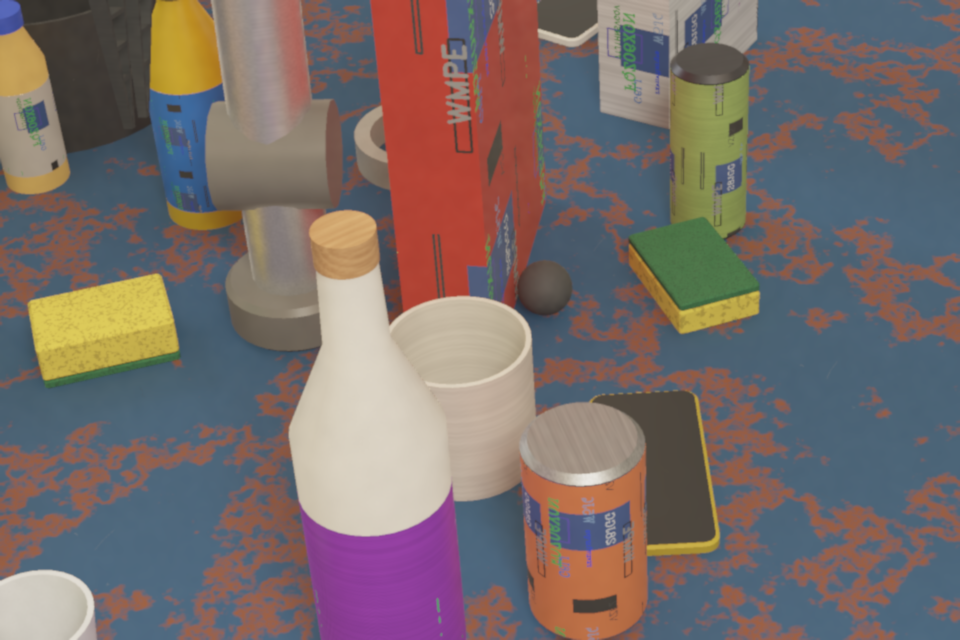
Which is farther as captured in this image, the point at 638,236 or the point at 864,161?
the point at 864,161

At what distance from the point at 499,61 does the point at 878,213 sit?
0.334 m

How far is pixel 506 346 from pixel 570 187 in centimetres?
27.4

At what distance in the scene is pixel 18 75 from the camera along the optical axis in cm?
140.8

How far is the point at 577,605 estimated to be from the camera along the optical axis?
1.043 metres

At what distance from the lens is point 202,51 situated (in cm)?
133.6

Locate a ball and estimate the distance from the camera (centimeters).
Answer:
[544, 287], 128.0 centimeters

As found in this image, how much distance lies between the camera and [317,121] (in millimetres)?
1215

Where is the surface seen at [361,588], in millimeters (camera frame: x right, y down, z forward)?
(-58, 131, 945)

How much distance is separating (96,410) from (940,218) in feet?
1.965

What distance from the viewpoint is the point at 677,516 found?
1127 mm

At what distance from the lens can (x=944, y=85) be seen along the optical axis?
151.2 cm

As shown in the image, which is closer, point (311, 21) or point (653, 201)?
point (653, 201)

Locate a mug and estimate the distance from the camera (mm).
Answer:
(481, 407), 1121 mm

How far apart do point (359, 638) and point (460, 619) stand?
2.27 inches

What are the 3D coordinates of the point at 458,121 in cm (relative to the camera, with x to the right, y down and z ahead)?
(-1.3, -11.7, 114.5)

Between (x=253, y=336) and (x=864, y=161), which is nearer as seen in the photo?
(x=253, y=336)

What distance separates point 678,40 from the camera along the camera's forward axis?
57.15 inches

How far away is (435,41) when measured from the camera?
1.115 meters
